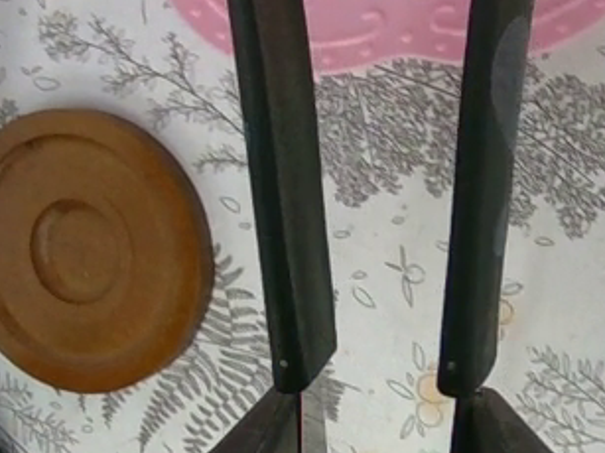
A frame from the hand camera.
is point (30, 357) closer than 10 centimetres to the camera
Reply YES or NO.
NO.
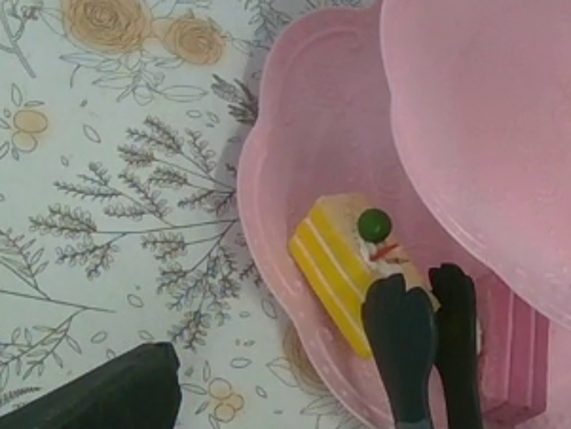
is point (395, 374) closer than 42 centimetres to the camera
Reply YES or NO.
YES.
